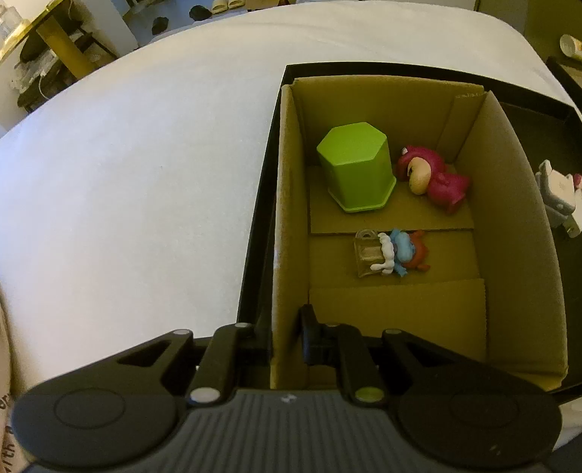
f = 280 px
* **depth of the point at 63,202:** 0.310 metres
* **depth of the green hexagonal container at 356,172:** 0.175 metres
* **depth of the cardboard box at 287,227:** 0.130 metres
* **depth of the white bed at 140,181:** 0.283 metres
